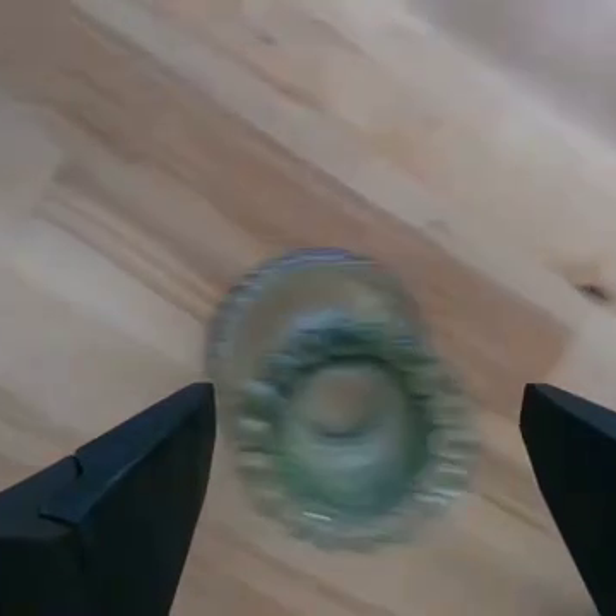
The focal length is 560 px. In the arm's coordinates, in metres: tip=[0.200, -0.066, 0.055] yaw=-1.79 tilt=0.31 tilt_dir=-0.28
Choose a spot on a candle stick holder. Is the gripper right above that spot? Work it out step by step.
Candle stick holder: at (343, 397)
Going straight down, the gripper lands at: (353, 355)
Gap right in the picture ≈ -0.003 m
Gap up in the picture ≈ -0.014 m
Picture right, in the arm's axes = (cos(yaw), sin(yaw)) = (cos(-1.79), sin(-1.79)) = (-0.217, -0.976)
Picture up, in the arm's axes = (-sin(yaw), cos(yaw)) = (0.976, -0.217)
Move = gap right × picture right + gap up × picture up = -0.003 × (-0.217, -0.976) + (-0.014) × (0.976, -0.217) = (-0.013, 0.006) m
Target = tip + move = (0.200, -0.066) + (-0.013, 0.006) = (0.187, -0.060) m
Distance to move = √((-0.013)² + 0.006²) = 0.014 m
Lined up (within 0.02 m)? 0.014 < 0.02, so yes
